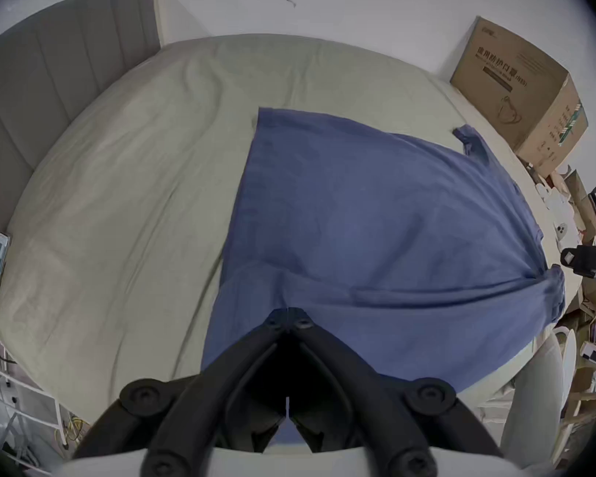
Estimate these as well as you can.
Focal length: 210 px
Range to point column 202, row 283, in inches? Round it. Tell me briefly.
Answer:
6 inches from the camera.
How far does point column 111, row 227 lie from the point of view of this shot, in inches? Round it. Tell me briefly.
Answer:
6 inches, roughly.
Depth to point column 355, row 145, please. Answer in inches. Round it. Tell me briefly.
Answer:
10 inches, roughly.
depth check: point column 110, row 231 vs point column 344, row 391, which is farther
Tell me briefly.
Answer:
Point column 110, row 231 is further.
